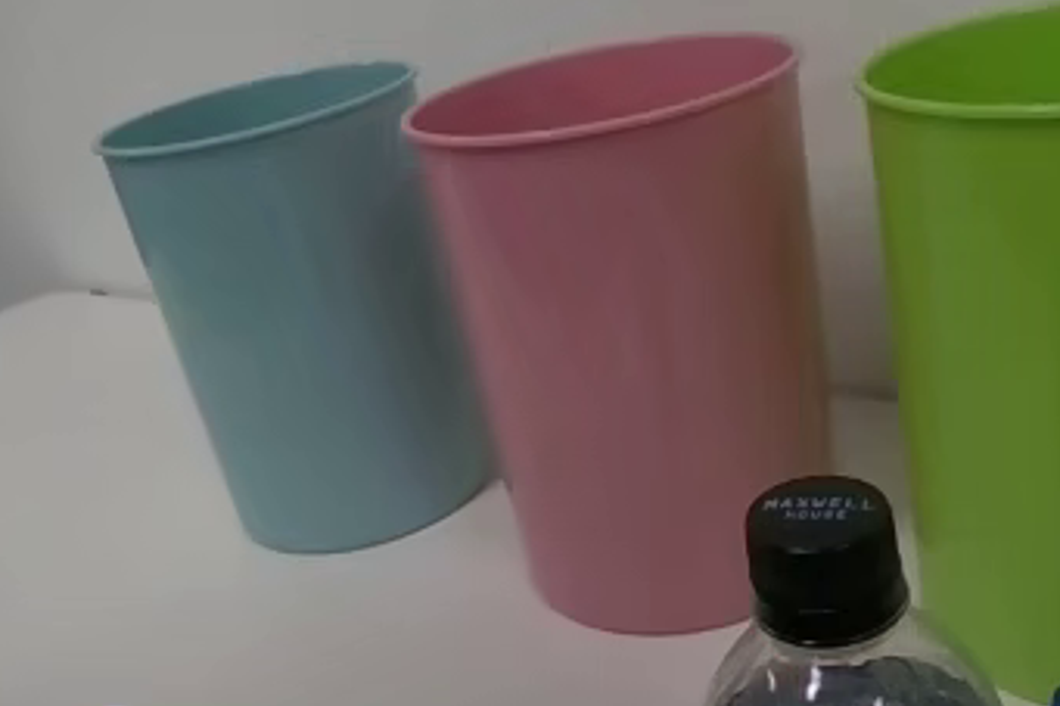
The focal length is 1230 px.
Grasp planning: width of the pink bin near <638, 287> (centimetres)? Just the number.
14.3
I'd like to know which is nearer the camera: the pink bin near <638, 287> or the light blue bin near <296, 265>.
pink bin
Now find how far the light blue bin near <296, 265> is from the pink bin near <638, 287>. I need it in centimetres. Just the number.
19.5
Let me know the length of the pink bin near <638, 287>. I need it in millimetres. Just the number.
266
